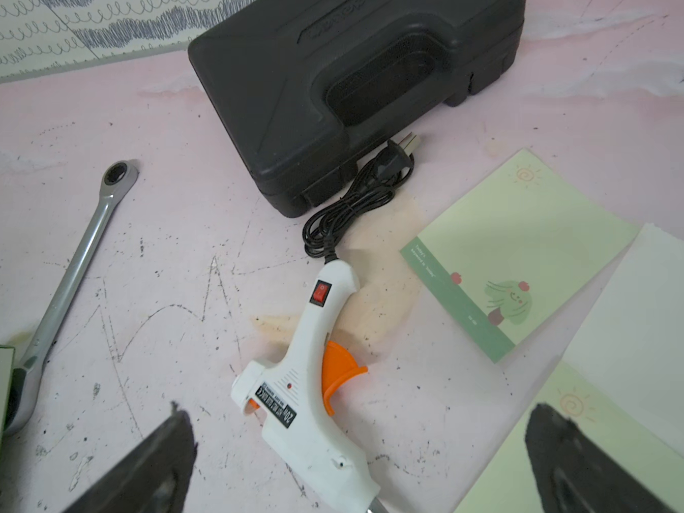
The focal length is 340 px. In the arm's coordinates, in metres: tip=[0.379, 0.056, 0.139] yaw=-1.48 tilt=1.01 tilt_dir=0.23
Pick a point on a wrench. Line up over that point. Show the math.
Wrench: at (118, 181)
Going straight down, the gripper lands at: (402, 439)
Gap right in the picture ≈ -0.264 m
Gap up in the picture ≈ 0.205 m
Picture right, in the arm's axes = (cos(yaw), sin(yaw)) = (cos(-1.48), sin(-1.48)) = (0.091, -0.996)
Picture up, in the arm's axes = (-sin(yaw), cos(yaw)) = (0.996, 0.091)
Move = gap right × picture right + gap up × picture up = -0.264 × (0.091, -0.996) + 0.205 × (0.996, 0.091) = (0.180, 0.282) m
New position = tip + move = (0.379, 0.056) + (0.180, 0.282) = (0.559, 0.338) m
Length of the move = √(0.180² + 0.282²) = 0.335 m
Lined up to begin with (within 0.02 m)? 0.335 ≥ 0.02, so no
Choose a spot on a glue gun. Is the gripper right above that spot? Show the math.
Glue gun: at (291, 386)
Going straight down, the gripper lands at: (402, 439)
Gap right in the picture ≈ -0.062 m
Gap up in the picture ≈ 0.025 m
Picture right, in the arm's axes = (cos(yaw), sin(yaw)) = (cos(-1.48), sin(-1.48)) = (0.091, -0.996)
Picture up, in the arm's axes = (-sin(yaw), cos(yaw)) = (0.996, 0.091)
Move = gap right × picture right + gap up × picture up = -0.062 × (0.091, -0.996) + 0.025 × (0.996, 0.091) = (0.019, 0.064) m
New position = tip + move = (0.379, 0.056) + (0.019, 0.064) = (0.398, 0.120) m
Length of the move = √(0.019² + 0.064²) = 0.067 m
Lined up (within 0.02 m)? 0.067 ≥ 0.02, so no
